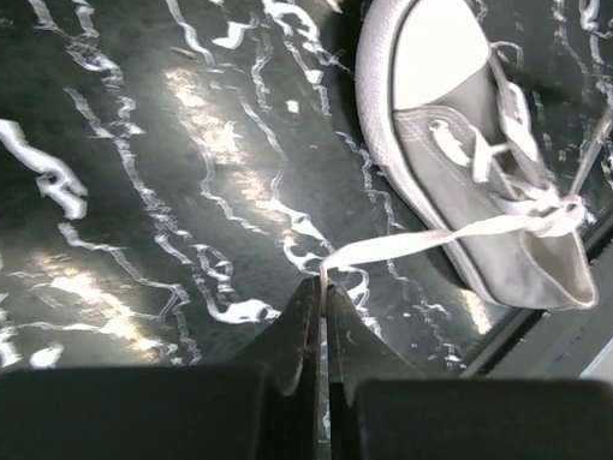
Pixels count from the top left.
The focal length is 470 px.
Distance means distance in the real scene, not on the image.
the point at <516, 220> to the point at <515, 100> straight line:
7.1 cm.
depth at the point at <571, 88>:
36.6 cm.
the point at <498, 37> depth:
31.6 cm.
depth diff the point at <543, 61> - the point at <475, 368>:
-6.1 cm.
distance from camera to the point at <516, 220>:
27.8 cm.
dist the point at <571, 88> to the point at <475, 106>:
16.1 cm.
